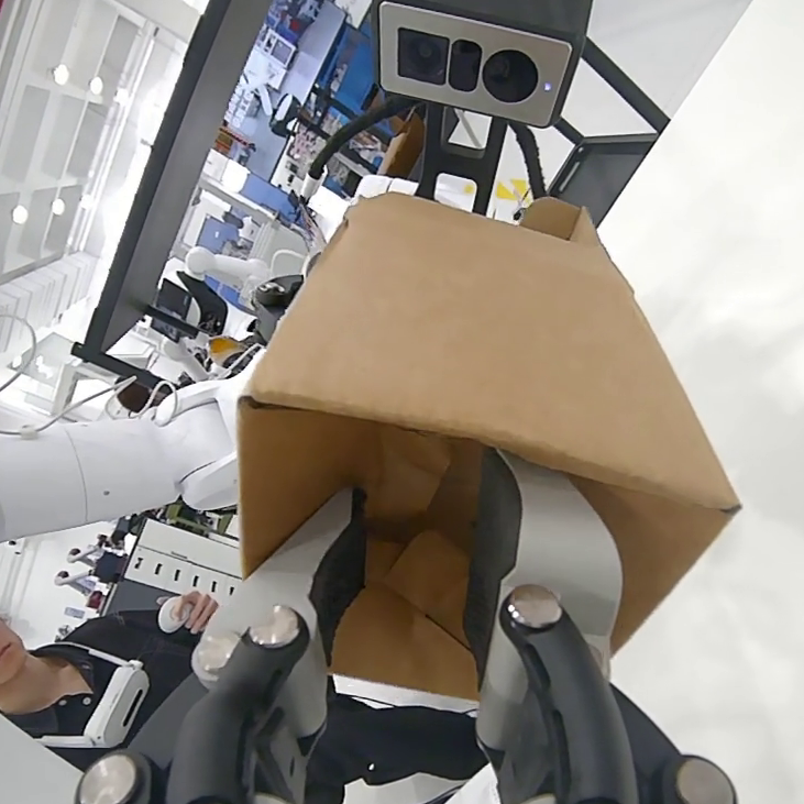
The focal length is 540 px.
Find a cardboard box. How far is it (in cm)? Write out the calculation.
Location: (437, 334)
Edge pixels: (243, 545), (657, 341)
Apparent size = sqrt((657 - 243)^2 + (545 - 341)^2) = 462 px
Physical size: about 10.3 cm
Distance = focal length * physical size / apparent size = 540 * 10.3 / 462 = 12.0 cm
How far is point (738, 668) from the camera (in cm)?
28.5
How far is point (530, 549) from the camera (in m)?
0.09
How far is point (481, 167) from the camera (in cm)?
22.8
